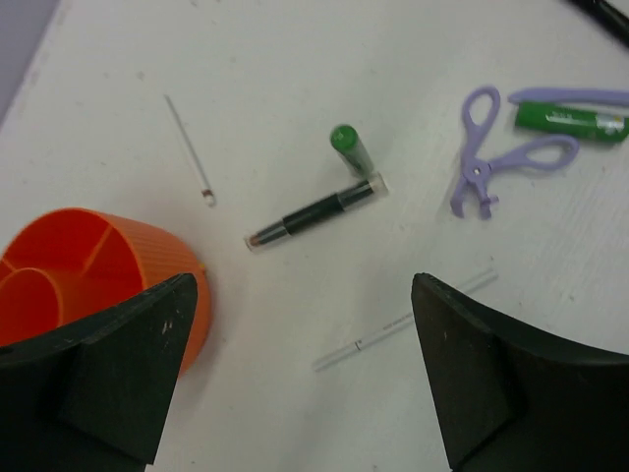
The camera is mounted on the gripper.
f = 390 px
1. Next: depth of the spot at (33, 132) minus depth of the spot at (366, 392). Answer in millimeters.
about 137 millimetres
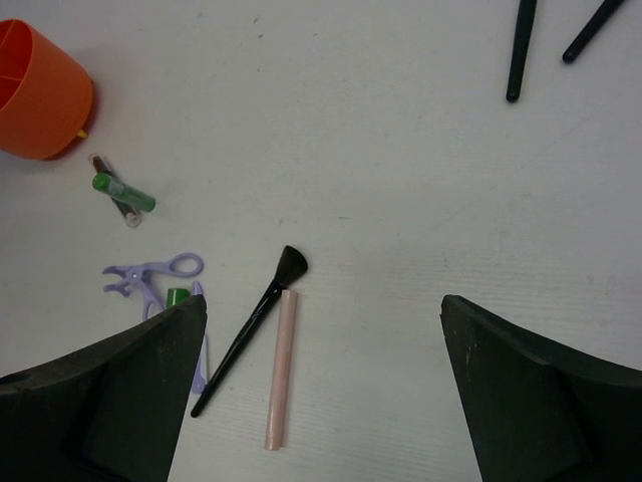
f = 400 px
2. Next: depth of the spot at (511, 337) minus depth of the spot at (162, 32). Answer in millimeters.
about -417 millimetres
